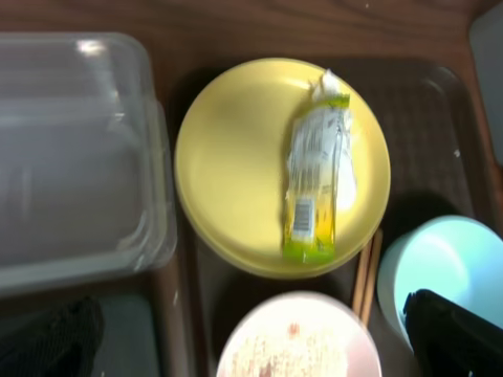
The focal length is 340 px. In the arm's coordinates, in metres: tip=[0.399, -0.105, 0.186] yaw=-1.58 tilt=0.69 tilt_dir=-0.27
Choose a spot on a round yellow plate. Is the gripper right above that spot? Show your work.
Round yellow plate: pixel (234, 139)
Going straight down, the gripper lands at: (201, 276)
Gap right in the picture ≈ 0.024 m
Gap up in the picture ≈ 0.117 m
Picture right, in the arm's axes = (cos(yaw), sin(yaw)) = (cos(-1.58), sin(-1.58)) = (-0.009, -1.000)
Picture up, in the arm's axes = (-sin(yaw), cos(yaw)) = (1.000, -0.009)
Move = gap right × picture right + gap up × picture up = 0.024 × (-0.009, -1.000) + 0.117 × (1.000, -0.009) = (0.117, -0.025) m
Target = tip + move = (0.399, -0.105) + (0.117, -0.025) = (0.516, -0.130) m
Length of the move = √(0.117² + (-0.025)²) = 0.120 m
Lined up (within 0.02 m)? 0.120 ≥ 0.02, so no
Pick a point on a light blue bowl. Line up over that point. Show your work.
Light blue bowl: pixel (451, 258)
Going straight down, the gripper lands at: (201, 276)
Gap right in the picture ≈ 0.230 m
Gap up in the picture ≈ 0.017 m
Picture right, in the arm's axes = (cos(yaw), sin(yaw)) = (cos(-1.58), sin(-1.58)) = (-0.009, -1.000)
Picture up, in the arm's axes = (-sin(yaw), cos(yaw)) = (1.000, -0.009)
Move = gap right × picture right + gap up × picture up = 0.230 × (-0.009, -1.000) + 0.017 × (1.000, -0.009) = (0.015, -0.230) m
Target = tip + move = (0.399, -0.105) + (0.015, -0.230) = (0.414, -0.335) m
Length of the move = √(0.015² + (-0.230)²) = 0.230 m
Lined up before the move (within 0.02 m)? 0.230 ≥ 0.02, so no
